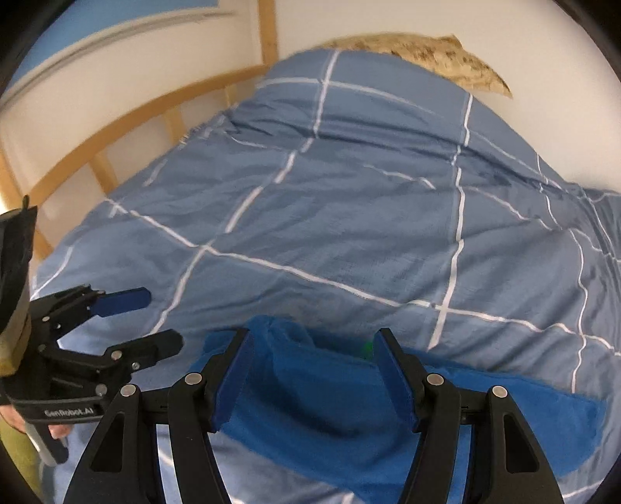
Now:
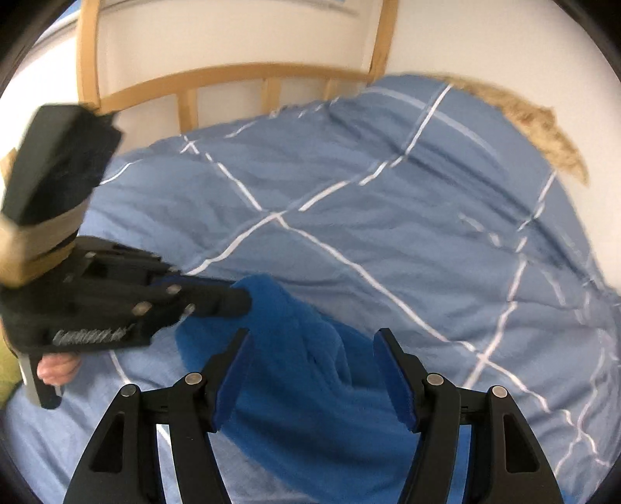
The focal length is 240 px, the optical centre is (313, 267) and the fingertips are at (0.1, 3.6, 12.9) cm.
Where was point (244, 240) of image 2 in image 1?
[187, 281]
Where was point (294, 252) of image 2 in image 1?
[231, 276]
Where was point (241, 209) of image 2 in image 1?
[176, 252]
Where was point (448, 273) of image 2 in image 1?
[384, 237]
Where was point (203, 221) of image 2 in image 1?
[148, 275]
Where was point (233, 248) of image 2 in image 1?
[181, 292]
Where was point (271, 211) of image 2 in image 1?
[201, 244]
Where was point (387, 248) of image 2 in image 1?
[315, 237]
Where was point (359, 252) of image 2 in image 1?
[289, 253]
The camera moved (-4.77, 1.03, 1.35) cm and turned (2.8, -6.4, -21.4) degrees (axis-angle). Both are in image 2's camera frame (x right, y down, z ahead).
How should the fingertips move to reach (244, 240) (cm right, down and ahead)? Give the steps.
Same point in image 1: (187, 281)
Lens distortion: too large to triangulate
Depth ≈ 30.3 cm
Right of the camera ≈ -9.0 cm
Down from the camera ≈ -3.5 cm
From the fingertips = (right, down, depth) - fingertips = (-9.0, -3.5, 30.3) - (0.1, 3.6, 12.9) = (-9.1, -7.1, 17.4) cm
Would the fingertips close on that exact spot? no
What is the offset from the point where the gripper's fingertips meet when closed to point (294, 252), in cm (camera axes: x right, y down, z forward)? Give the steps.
Same point in image 1: (231, 276)
Lens distortion: too large to triangulate
Depth ≈ 29.0 cm
Right of the camera = (x - centre x) * depth / focal length = (294 - 313) * 29.0 / 240 = -2.3 cm
Down from the camera = (y - centre y) * depth / focal length = (252 - 267) * 29.0 / 240 = -1.8 cm
From the fingertips = (right, down, depth) - fingertips = (-2.3, -1.8, 29.0) - (0.1, 3.6, 12.9) = (-2.4, -5.4, 16.1) cm
Would the fingertips close on that exact spot? no
